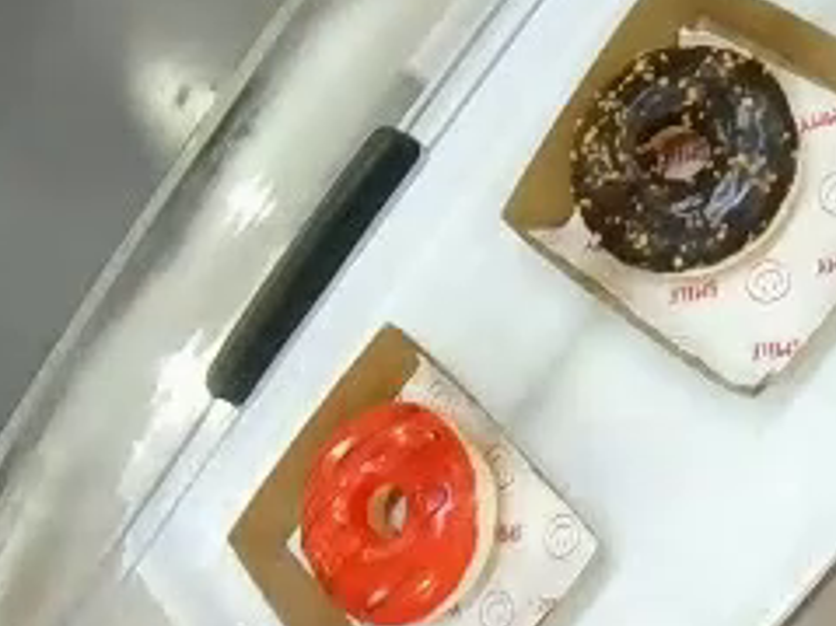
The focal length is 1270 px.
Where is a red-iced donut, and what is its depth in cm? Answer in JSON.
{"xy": [400, 505], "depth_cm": 53.4}
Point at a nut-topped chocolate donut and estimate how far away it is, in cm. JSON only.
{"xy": [690, 141], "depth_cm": 47.9}
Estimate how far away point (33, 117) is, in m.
2.154
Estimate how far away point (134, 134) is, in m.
1.991
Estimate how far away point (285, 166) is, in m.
0.362
